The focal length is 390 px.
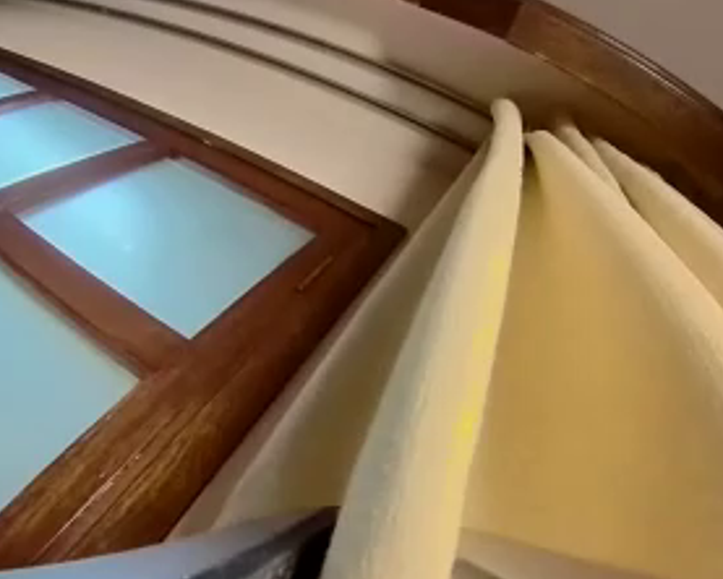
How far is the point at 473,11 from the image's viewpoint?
1.471 feet

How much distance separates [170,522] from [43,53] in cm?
89.9

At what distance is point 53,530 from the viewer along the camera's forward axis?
140 mm

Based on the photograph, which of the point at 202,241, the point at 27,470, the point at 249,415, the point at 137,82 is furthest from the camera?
the point at 137,82

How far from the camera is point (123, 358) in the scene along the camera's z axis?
230 mm

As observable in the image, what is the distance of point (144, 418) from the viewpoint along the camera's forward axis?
204 millimetres

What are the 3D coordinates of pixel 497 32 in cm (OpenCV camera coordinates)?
(16.7, -31.5, 42.1)

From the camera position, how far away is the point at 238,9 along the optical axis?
75.1cm

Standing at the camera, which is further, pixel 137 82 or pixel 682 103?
pixel 137 82

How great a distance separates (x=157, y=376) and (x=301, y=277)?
159mm

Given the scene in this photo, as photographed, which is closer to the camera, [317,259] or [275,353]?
[275,353]

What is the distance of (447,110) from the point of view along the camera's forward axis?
0.722m

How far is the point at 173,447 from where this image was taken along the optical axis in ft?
0.654

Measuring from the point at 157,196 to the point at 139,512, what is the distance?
1.038 feet

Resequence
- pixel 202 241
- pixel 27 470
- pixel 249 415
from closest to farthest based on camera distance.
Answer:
pixel 27 470, pixel 249 415, pixel 202 241

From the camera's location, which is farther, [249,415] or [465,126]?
[465,126]

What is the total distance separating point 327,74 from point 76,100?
0.486 m

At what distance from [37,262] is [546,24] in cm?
56.6

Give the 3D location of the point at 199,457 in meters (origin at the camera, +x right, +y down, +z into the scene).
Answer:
(-0.091, 0.095, 0.201)

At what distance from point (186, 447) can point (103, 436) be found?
4.8cm

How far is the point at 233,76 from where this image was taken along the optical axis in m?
0.728

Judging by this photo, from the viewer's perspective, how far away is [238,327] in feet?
0.932

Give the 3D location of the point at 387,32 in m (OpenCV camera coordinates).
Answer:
(0.052, -0.494, 0.679)
